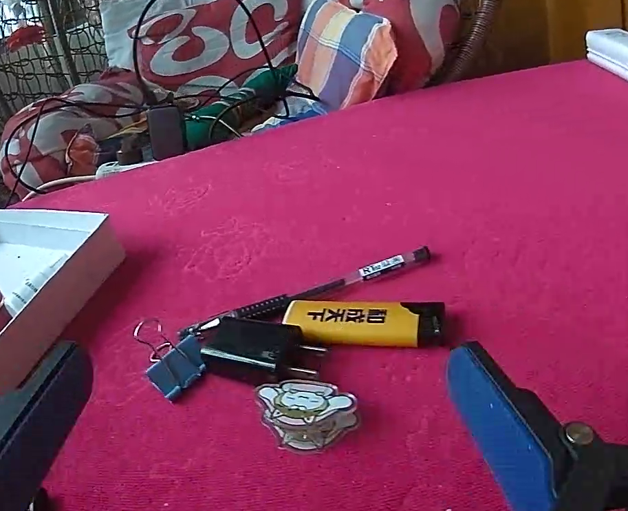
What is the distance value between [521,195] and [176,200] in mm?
287

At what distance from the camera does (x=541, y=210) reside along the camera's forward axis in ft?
0.793

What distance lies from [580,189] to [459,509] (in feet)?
0.718

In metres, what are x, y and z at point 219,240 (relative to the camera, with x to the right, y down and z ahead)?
(-0.068, -0.010, 0.302)

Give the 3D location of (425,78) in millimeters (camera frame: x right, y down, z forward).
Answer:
(128, -194, 432)

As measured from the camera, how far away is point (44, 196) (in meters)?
0.460

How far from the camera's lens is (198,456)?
0.171 meters

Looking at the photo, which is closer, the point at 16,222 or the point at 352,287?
the point at 352,287

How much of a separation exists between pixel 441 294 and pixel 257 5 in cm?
77.5

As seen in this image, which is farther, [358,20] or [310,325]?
[358,20]

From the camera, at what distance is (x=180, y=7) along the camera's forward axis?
32.23 inches

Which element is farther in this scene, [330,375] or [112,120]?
[112,120]

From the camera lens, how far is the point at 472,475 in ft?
0.455

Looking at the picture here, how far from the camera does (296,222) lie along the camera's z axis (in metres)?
0.298

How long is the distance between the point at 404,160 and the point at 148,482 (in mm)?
285

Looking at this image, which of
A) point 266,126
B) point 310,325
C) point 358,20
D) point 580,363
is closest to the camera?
point 580,363

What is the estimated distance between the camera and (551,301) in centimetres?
19.0

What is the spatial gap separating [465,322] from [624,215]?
136mm

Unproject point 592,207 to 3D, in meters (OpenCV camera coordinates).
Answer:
(0.181, -0.026, 0.230)

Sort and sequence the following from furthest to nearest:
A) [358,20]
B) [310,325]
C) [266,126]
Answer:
[266,126] → [358,20] → [310,325]

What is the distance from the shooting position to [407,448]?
156 mm

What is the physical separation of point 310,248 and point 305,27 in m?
0.538

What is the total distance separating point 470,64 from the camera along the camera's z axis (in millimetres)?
436
